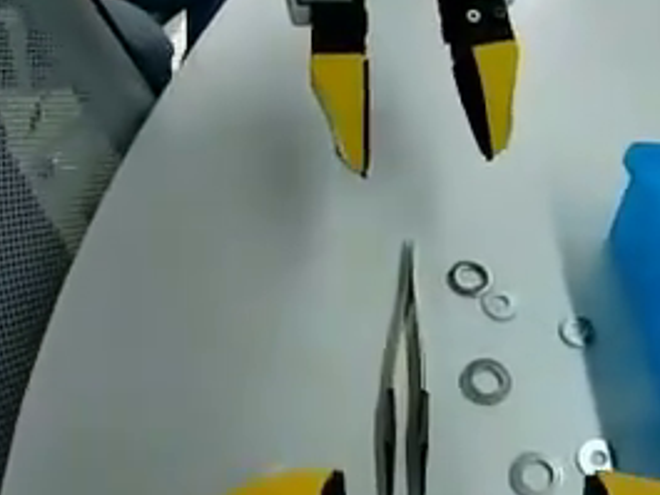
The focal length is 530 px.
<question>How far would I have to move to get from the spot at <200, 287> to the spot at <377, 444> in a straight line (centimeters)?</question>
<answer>10 cm.</answer>
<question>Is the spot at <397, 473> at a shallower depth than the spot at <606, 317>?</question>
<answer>Yes.</answer>
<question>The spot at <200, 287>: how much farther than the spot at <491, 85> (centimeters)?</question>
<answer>4 cm.</answer>
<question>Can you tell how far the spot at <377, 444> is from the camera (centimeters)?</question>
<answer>18 cm.</answer>
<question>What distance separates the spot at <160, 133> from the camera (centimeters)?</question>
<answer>31 cm.</answer>
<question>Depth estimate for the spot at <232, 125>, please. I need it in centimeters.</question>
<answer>31 cm.</answer>
